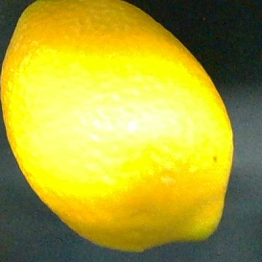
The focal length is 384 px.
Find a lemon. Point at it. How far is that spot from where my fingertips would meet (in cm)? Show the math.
Where the fingertips would meet: at (140, 221), depth ~ 10.0 cm
Lemon: at (115, 121), depth ~ 9.1 cm
Ahead = object depth - fingertip depth = 9.1 - 10.0 = -0.9 cm
Right of the fingertips ~ -0.7 cm
Down from the fingertips ~ -2.6 cm
Straight-line distance = sqrt(ahead**2 + right**2 + down**2) = sqrt((-0.9)**2 + (-0.7)**2 + (-2.6)**2) = 2.8 cm
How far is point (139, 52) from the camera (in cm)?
9.8
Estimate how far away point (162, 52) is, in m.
0.100
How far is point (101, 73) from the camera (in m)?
0.095
